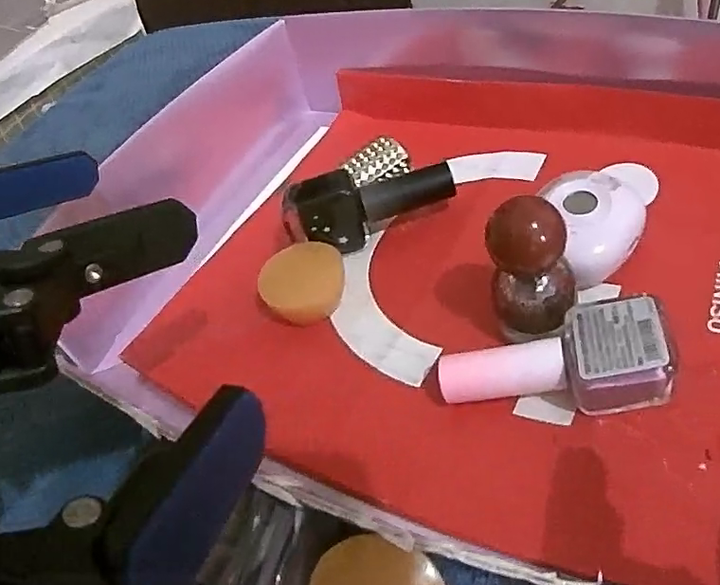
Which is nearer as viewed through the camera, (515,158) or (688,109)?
(688,109)

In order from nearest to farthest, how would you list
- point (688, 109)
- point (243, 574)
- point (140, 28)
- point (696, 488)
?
point (696, 488), point (243, 574), point (688, 109), point (140, 28)

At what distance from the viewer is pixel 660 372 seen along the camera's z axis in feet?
0.512

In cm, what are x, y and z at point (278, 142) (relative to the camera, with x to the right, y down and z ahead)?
(-5.3, -9.1, 35.1)

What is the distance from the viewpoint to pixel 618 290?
205 mm

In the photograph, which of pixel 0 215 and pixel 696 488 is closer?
pixel 696 488

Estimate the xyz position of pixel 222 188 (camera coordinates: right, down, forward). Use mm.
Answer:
(-81, -57, 325)

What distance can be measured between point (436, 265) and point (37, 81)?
2.327ft

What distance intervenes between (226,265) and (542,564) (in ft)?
0.660

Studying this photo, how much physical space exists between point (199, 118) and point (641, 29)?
0.750ft

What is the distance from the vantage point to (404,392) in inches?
8.21

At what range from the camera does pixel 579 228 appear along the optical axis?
0.204m

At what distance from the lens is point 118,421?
24.1 centimetres

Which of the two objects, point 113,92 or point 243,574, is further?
point 113,92

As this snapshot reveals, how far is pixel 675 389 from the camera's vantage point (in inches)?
6.67

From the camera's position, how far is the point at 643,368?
15.8cm

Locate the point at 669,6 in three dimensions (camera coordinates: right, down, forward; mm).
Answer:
(698, -667, 1090)

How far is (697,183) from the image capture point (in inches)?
8.77

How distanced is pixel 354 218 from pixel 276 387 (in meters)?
0.081

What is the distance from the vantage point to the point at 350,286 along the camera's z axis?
0.253 m

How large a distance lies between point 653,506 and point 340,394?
4.57 inches

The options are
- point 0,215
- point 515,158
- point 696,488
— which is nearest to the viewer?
point 696,488

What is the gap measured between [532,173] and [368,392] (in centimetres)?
13.4
